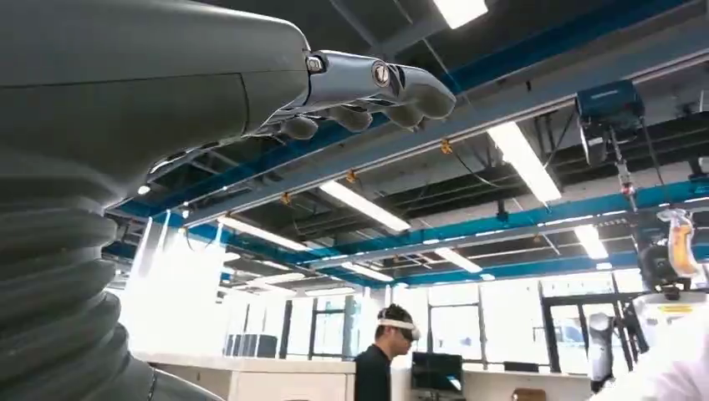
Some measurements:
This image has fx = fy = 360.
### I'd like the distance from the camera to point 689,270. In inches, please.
59.6 in.

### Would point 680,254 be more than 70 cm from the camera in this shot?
Yes.

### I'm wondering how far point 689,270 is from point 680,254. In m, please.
0.072 m.

